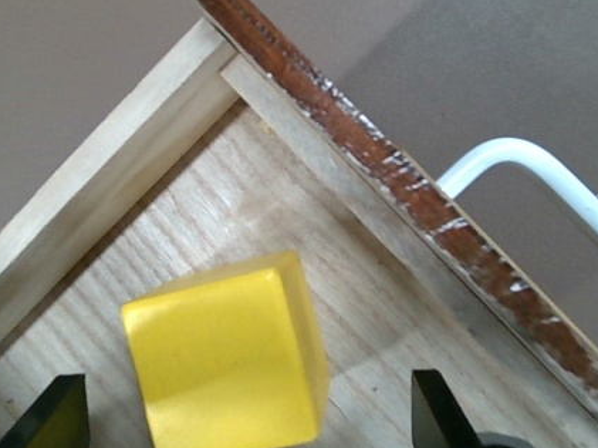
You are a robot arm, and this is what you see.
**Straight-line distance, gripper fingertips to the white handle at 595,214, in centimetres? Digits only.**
11.1

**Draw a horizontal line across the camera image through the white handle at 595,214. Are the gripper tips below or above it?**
below

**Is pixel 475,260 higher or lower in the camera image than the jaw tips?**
higher

